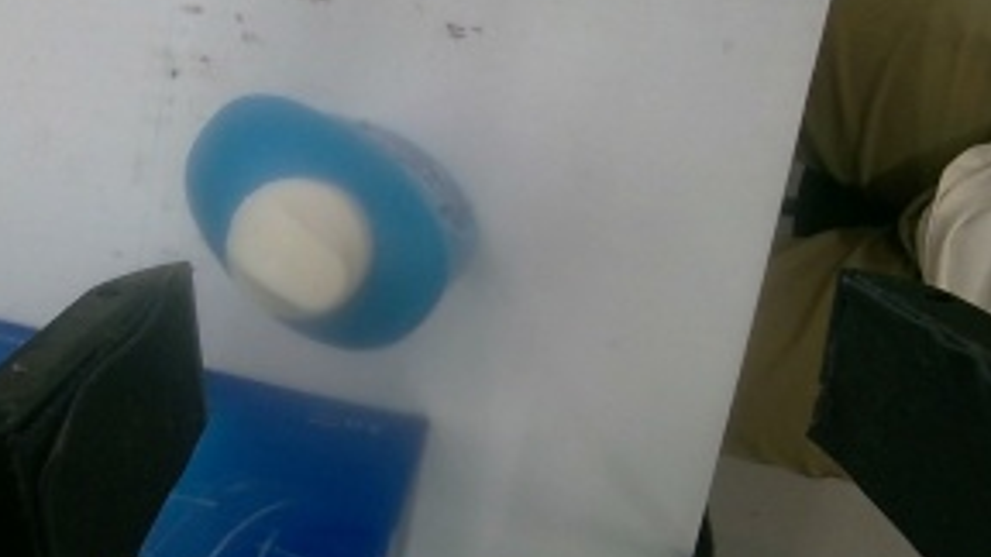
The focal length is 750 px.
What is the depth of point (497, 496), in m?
0.370
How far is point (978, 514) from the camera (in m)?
0.072
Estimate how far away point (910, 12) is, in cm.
43.5
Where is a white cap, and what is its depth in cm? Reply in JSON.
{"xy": [297, 238], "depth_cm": 16.6}
